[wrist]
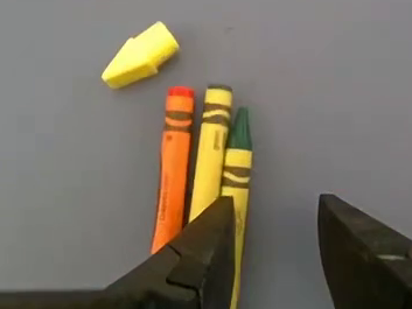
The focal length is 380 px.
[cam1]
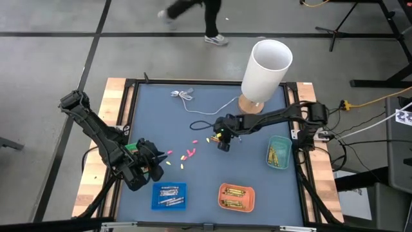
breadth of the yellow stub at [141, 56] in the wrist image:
14 mm
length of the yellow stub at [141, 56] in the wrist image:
26 mm
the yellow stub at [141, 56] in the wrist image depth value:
121 mm
